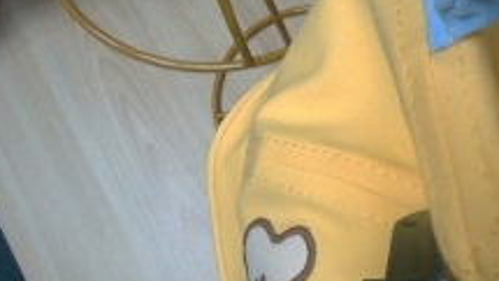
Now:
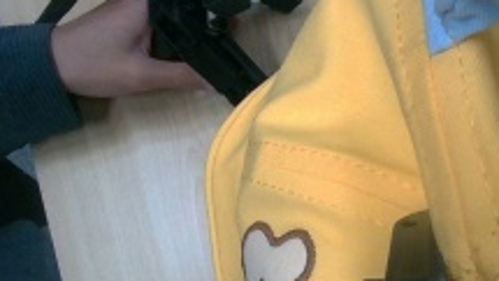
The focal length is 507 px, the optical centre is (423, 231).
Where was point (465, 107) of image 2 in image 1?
moved
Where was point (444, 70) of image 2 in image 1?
moved
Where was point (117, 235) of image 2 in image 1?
[29, 131]
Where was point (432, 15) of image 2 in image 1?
moved
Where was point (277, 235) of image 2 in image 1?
moved
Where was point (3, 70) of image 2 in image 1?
out of view
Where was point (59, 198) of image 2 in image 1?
out of view
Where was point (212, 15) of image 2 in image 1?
out of view
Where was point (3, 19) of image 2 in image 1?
out of view
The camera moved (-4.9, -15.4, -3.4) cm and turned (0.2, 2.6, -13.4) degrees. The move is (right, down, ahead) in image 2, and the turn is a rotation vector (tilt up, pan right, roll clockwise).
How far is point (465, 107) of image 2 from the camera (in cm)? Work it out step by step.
In image 1: it moved, so can't triangulate
Depth ≈ 8.1 cm
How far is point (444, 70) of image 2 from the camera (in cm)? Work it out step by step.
In image 1: it moved, so can't triangulate
Depth ≈ 8.1 cm
